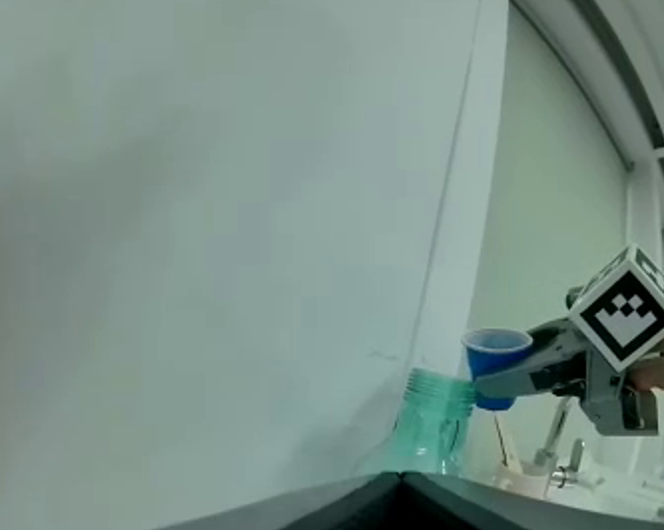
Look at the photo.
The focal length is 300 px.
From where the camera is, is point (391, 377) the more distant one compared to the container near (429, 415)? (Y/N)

Y.

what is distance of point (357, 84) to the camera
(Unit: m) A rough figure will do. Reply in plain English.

Seen from the camera, point (357, 84) lies at a depth of 0.38 m.

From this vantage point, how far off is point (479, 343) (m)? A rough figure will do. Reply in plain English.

Point (479, 343) has a depth from the camera of 0.27 m.

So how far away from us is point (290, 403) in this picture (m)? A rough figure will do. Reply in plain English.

Along the camera's viewing axis, point (290, 403) is 0.29 m out.

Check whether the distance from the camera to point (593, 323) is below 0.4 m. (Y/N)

Y.

